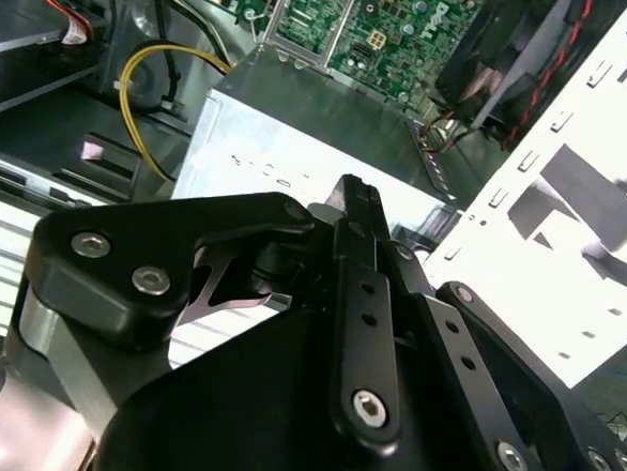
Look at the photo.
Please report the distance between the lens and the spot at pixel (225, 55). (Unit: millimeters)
314
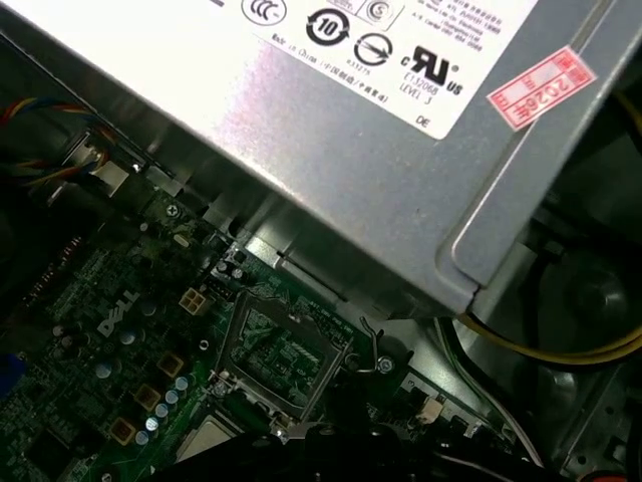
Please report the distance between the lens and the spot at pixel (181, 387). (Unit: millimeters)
182
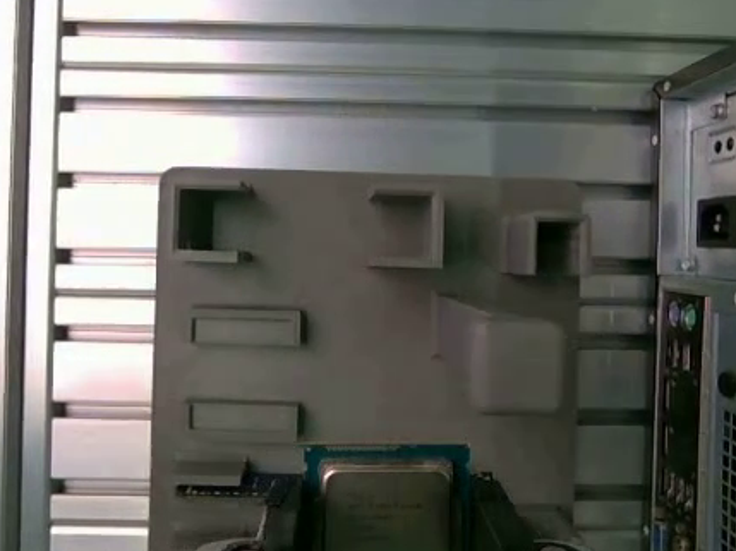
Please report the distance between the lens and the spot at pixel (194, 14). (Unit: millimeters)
347
